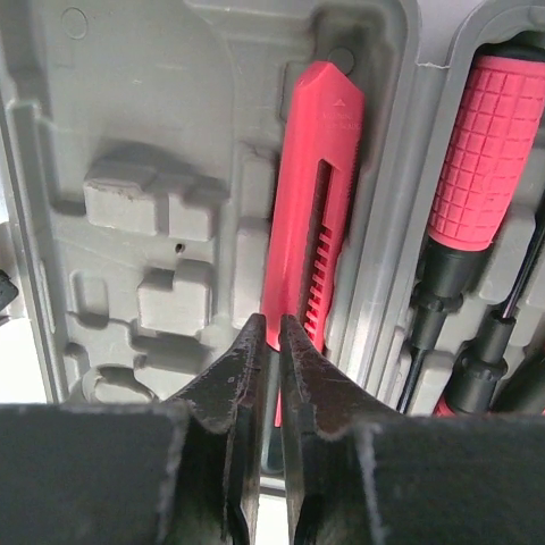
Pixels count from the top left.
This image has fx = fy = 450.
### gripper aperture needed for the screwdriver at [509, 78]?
0.019 meters

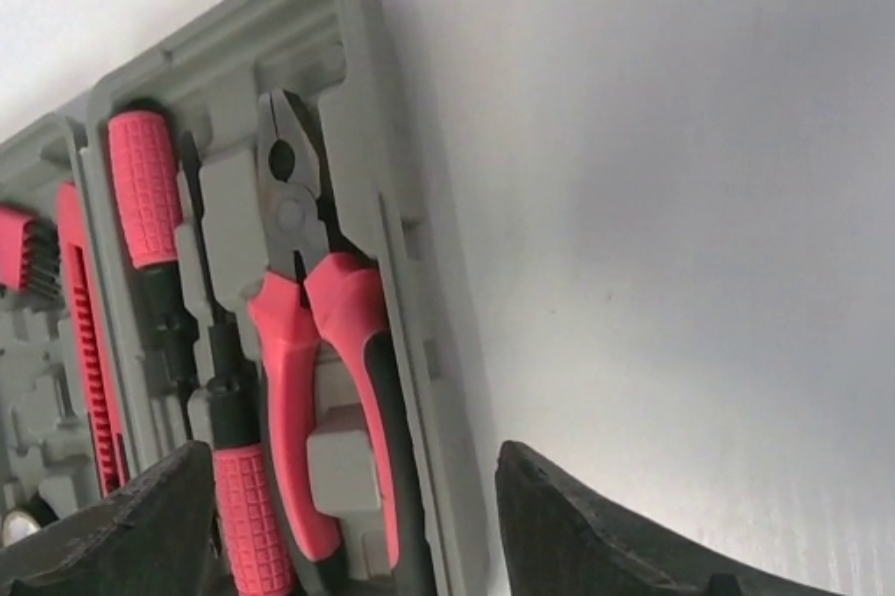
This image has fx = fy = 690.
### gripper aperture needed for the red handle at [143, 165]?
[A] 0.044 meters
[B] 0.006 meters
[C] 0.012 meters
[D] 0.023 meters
D

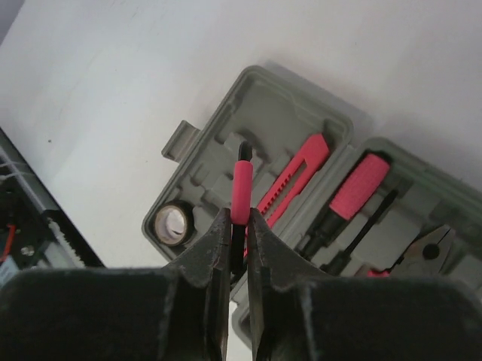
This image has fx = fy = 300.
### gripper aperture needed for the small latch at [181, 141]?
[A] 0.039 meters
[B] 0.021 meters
B

